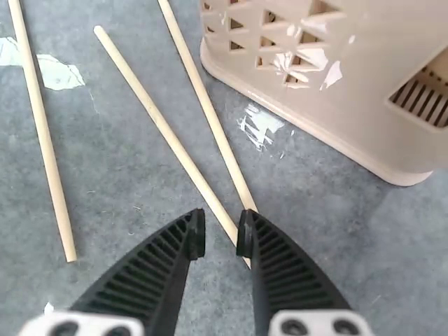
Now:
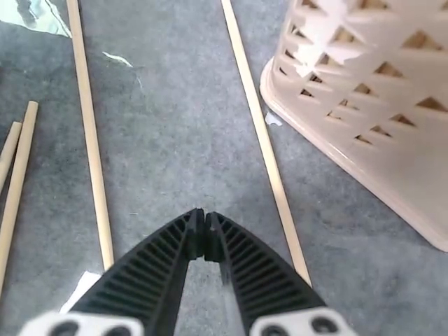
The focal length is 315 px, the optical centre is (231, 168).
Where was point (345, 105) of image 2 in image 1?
[265, 45]
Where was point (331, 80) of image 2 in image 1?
[244, 20]
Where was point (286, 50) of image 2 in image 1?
[205, 4]
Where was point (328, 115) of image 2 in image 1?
[259, 64]
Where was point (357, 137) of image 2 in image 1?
[287, 80]
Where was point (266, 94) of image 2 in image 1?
[206, 63]
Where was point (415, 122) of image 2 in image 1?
[318, 37]
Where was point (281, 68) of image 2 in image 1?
[208, 28]
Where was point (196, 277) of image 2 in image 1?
hidden
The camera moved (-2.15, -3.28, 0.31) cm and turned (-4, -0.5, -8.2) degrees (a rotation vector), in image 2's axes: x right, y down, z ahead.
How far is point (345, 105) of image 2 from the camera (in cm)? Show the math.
Same point in image 1: (265, 45)
Lens distortion: small
Without the rotation = (265, 45) rotated by (4, 0.5, 8.2) degrees = (288, 25)
Disparity in y = 25 - 105 = -80 px
Pixels from centre = 25 - 168 = -143 px
Depth = (focal length * move down - pixels from centre * move ahead) / disparity = (315 * (-3.28) - (-143) * 0.31) / (-80) = (-1033.2 - (-44.33)) / (-80) = -988.87 / (-80) = 12.4 cm
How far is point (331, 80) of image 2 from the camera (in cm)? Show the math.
Same point in image 1: (244, 20)
Lens distortion: small
Without the rotation = (244, 20) rotated by (4, 0.5, 8.2) degrees = (271, -4)
Disparity in y = -4 - 80 = -84 px
Pixels from centre = -4 - 168 = -172 px
Depth = (focal length * move down - pixels from centre * move ahead) / disparity = (315 * (-3.28) - (-172) * 0.31) / (-84) = (-1033.2 - (-53.32)) / (-84) = -979.88 / (-84) = 11.7 cm
